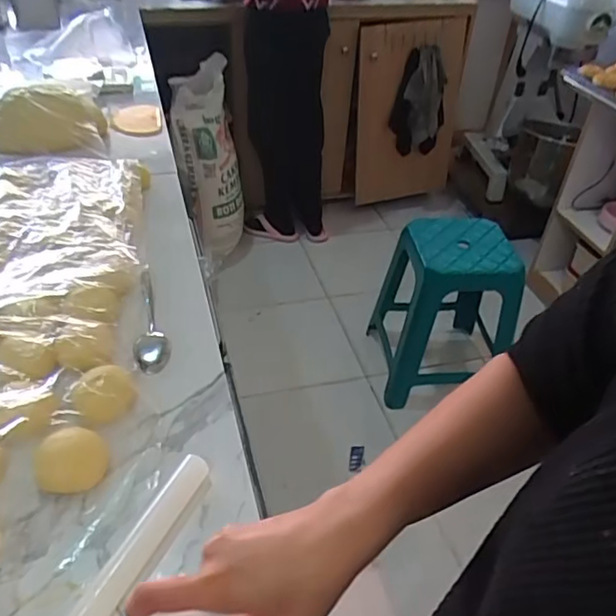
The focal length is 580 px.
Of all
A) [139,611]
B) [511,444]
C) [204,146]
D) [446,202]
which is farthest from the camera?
[446,202]

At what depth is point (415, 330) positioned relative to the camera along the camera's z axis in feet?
5.430

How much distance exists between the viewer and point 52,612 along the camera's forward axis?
17.55 inches

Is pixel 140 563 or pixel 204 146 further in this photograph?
pixel 204 146

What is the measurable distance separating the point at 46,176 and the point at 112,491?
1.957 ft

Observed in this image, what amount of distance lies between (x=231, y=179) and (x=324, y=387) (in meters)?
0.858

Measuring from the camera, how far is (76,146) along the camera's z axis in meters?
1.082

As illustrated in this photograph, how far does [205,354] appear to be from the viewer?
1.095 metres

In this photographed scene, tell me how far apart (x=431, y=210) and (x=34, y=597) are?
2621mm

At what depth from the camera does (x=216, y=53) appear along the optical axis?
1943mm

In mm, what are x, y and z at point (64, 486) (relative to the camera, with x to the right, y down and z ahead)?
(-221, 162, 520)

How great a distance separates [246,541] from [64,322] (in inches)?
15.88

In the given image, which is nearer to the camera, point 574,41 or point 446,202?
point 574,41

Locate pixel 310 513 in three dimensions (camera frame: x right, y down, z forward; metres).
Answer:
(0.001, 0.119, 0.337)

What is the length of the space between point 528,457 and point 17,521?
430 millimetres

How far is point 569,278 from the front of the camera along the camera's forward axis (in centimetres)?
208.3

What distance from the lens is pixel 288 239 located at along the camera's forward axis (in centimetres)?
246.0

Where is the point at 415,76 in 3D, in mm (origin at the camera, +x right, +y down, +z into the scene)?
(416, -900, 2310)

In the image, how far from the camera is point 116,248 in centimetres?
77.4

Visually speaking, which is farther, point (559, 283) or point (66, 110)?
point (559, 283)

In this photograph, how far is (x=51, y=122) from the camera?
1.051 meters

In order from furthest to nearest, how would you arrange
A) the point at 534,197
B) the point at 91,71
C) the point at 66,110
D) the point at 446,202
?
1. the point at 446,202
2. the point at 534,197
3. the point at 91,71
4. the point at 66,110

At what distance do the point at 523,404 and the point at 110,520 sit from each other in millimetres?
360
